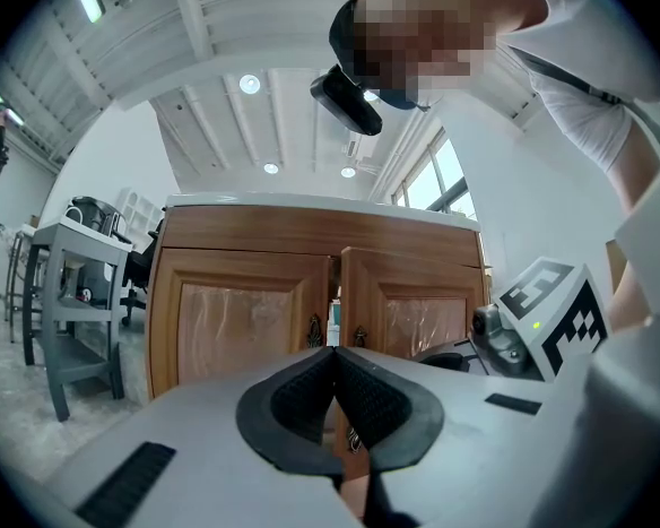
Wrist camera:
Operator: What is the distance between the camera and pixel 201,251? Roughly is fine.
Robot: It's 23 cm away.
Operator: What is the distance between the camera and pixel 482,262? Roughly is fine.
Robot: It's 27 cm away.
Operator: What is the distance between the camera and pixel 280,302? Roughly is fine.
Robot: It's 23 cm away.
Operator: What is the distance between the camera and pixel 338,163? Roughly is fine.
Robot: It's 706 cm away.
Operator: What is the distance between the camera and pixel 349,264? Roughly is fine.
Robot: It's 22 cm away.
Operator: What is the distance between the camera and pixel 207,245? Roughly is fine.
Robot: It's 23 cm away.
